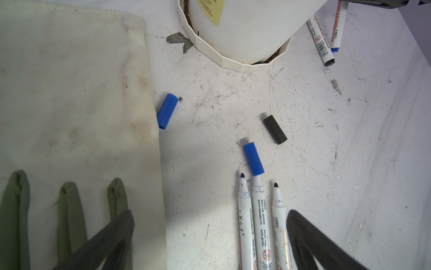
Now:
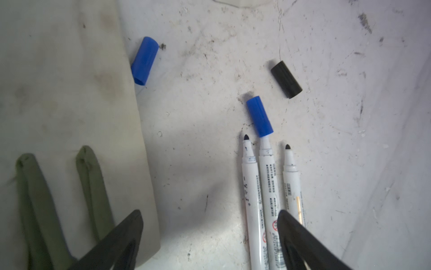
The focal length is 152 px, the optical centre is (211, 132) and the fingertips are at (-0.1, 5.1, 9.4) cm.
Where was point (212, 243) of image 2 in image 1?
[210, 269]
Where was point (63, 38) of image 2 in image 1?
[109, 94]
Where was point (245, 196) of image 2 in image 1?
[240, 227]
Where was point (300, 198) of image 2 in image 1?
[286, 231]
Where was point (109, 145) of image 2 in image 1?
[135, 178]
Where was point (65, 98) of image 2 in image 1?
[106, 139]
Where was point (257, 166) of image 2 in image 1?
[250, 201]
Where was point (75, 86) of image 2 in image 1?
[115, 131]
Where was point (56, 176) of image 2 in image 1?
[90, 202]
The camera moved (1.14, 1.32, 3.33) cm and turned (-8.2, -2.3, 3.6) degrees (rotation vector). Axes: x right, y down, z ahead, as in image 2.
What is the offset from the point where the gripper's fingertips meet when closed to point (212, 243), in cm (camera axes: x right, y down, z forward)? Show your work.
Match in image 1: (210, 269)
Lens distortion: small
Corrected for the turn = (210, 269) rotated by (8.2, 2.3, -3.6) degrees = (223, 234)
Parallax in x = 223 − 212 = 11 px
Pixels from centre = 223 − 211 = 12 px
Depth = (focal length × move right − pixels from centre × move ahead) ÷ parallax = (152 × 1.14 − 12 × 3.33) ÷ 11 = (173.28 − 39.96) ÷ 11 = 133.32 ÷ 11 = 12.1 cm
Right of the camera ≈ 0.1 cm
Down from the camera ≈ 8.2 cm
From the fingertips = (right, down, depth) − fingertips = (0.1, 8.2, 12.1) − (-0.1, 5.1, 9.4) = (0.2, 3.1, 2.7) cm
Would closing now pinch that exact spot? no
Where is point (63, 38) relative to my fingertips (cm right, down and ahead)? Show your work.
Match in image 1: (109, 94)
Lens distortion: small
Corrected for the turn = (109, 94) rotated by (8.2, 2.3, -3.6) degrees = (111, 78)
Parallax in x = 111 − 63 = 48 px
Pixels from centre = 111 − 211 = -100 px
Depth = (focal length × move right − pixels from centre × move ahead) ÷ parallax = (152 × 1.14 − (-100) × 3.33) ÷ 48 = (173.28 − (-333)) ÷ 48 = 506.28 ÷ 48 = 10.5 cm
Right of the camera ≈ -10.3 cm
Down from the camera ≈ -6.1 cm
From the fingertips = (right, down, depth) − fingertips = (-10.3, -6.1, 10.5) − (-0.1, 5.1, 9.4) = (-10.2, -11.2, 1.1) cm
Would closing now pinch that exact spot? no
